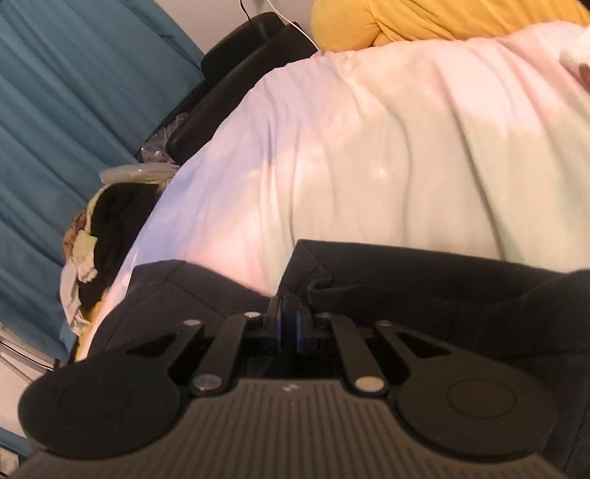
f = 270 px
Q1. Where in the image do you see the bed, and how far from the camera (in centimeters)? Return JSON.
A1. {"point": [369, 147], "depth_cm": 18.9}

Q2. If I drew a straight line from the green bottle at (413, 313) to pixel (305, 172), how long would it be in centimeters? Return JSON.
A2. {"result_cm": null}

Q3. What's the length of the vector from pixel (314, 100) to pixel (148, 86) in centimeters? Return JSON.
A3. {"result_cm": 126.0}

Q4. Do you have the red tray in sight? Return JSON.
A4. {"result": false}

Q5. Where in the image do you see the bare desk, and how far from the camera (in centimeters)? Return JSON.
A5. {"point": null, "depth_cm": null}

